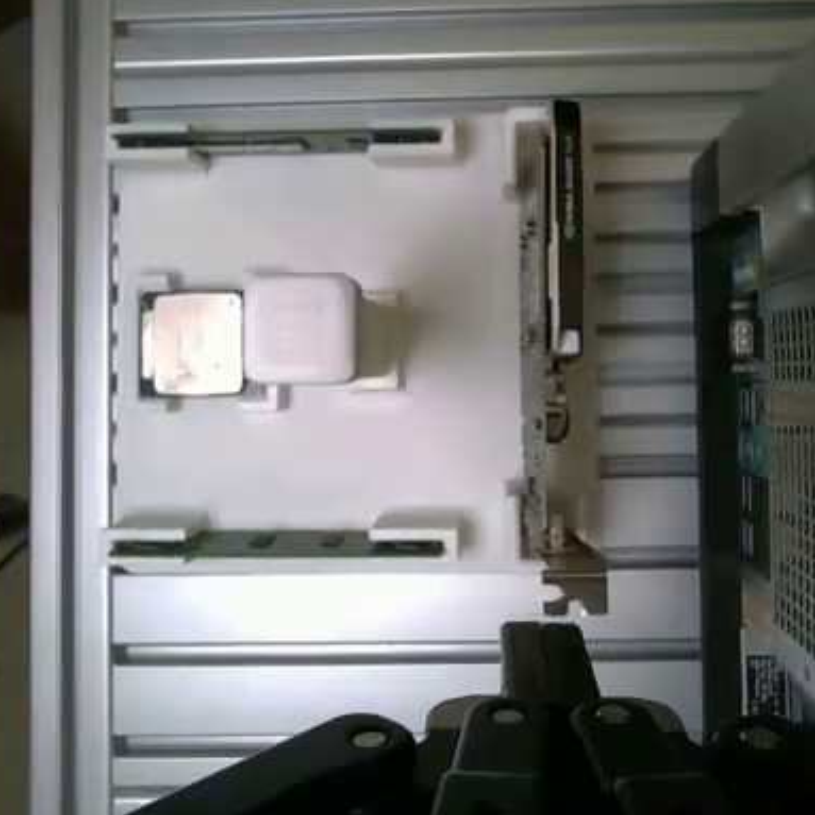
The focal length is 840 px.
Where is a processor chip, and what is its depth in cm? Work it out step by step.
Position in the image: (190, 328)
Edges: (192, 292), (192, 396)
Span in the image = 396 - 292 = 104 px
Real span ≈ 4.4 cm
Distance = focal length × real span / span in the image = 840 × 4.4 / 104 = 35.5 cm
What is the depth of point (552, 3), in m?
0.37
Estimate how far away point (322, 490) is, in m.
0.36
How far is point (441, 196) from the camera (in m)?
0.36
